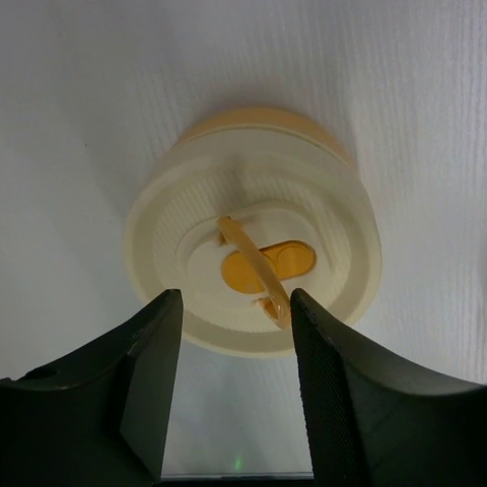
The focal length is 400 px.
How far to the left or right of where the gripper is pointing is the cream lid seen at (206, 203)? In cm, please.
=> Left 1.1 centimetres.
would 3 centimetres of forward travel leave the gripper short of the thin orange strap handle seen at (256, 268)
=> No.
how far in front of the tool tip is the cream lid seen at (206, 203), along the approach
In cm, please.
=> 3.6 centimetres.
